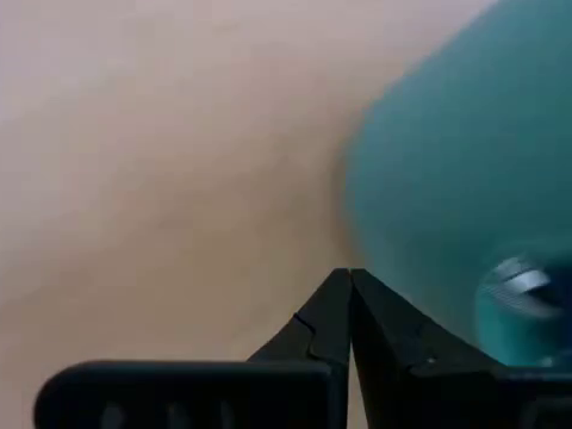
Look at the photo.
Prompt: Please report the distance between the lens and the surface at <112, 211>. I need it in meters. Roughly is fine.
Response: About 0.12 m.

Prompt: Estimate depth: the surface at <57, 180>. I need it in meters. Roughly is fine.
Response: About 0.12 m.

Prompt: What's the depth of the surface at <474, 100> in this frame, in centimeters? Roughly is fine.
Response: About 16 cm.

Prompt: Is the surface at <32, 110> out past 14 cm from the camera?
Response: No.

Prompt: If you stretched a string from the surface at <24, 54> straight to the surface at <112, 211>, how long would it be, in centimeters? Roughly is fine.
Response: About 5 cm.

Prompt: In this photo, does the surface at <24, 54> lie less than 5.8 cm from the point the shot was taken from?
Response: No.

